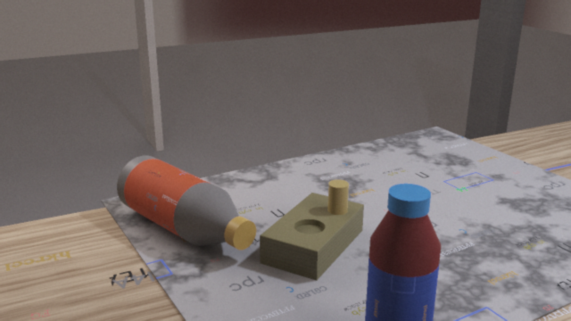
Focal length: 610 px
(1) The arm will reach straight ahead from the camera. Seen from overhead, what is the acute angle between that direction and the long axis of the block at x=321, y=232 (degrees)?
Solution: 29
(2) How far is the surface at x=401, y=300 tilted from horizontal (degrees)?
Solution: 90
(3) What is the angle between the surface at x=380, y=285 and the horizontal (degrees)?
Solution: 90
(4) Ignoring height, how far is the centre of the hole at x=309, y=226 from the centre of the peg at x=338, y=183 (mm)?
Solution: 46
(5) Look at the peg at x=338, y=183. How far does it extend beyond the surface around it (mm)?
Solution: 31
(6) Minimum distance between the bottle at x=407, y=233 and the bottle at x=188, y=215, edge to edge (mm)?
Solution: 149
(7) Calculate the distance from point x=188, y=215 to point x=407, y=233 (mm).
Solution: 246
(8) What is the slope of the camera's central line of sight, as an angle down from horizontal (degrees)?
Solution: 22
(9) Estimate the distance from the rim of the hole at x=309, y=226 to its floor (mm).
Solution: 6
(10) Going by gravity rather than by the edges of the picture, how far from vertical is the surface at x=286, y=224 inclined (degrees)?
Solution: 90
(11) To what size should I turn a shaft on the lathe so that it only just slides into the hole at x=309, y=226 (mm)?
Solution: 31
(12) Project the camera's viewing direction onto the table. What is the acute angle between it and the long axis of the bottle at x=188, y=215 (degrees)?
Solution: 46
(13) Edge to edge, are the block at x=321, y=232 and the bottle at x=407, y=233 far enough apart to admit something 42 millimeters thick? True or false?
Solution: true
